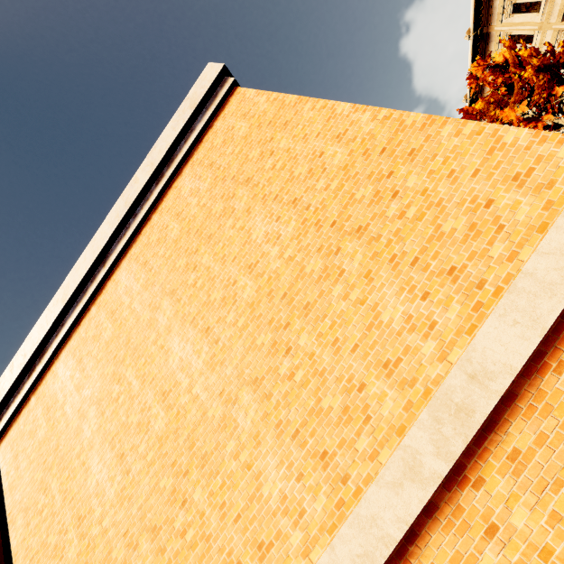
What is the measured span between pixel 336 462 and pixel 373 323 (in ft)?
4.80

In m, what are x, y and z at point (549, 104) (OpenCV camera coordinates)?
(13.82, -9.20, 14.86)

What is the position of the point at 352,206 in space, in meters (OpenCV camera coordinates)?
(0.92, -0.99, 3.75)

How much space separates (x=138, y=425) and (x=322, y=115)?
18.3 ft

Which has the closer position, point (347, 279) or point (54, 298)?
point (347, 279)

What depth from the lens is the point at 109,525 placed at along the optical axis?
407 centimetres

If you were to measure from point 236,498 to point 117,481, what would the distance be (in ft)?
7.12

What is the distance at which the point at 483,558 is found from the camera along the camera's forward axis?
87.0 inches

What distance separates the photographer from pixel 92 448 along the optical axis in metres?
4.74

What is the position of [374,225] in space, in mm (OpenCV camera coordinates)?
(1135, -696, 3514)

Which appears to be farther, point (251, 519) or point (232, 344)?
point (232, 344)

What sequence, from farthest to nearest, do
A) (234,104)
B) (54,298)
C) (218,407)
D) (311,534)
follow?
(54,298) > (234,104) > (218,407) > (311,534)

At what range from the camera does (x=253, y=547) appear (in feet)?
10.0

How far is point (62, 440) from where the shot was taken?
518cm

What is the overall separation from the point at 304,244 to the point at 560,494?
3.27m

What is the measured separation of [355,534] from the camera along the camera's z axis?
2.57m

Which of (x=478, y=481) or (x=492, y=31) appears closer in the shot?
(x=478, y=481)

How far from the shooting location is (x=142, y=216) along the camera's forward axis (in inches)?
238

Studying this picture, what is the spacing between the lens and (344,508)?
276 centimetres

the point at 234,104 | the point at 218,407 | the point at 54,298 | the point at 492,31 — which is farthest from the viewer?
the point at 492,31

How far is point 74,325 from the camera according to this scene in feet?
20.2

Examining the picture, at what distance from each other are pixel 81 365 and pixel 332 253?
5312mm

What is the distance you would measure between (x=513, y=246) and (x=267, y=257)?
9.21 ft
